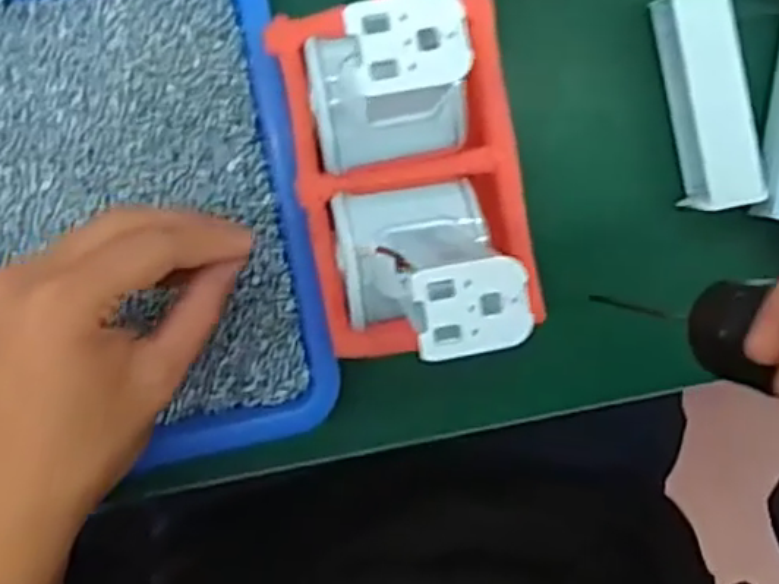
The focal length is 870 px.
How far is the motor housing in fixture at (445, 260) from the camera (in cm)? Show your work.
Endpoints: (339, 271), (526, 271)
True span ~ 6.4 cm
Span in the image = 526 - 339 = 187 px
Distance = focal length * true span / span in the image = 870 * 6.4 / 187 = 29.8 cm
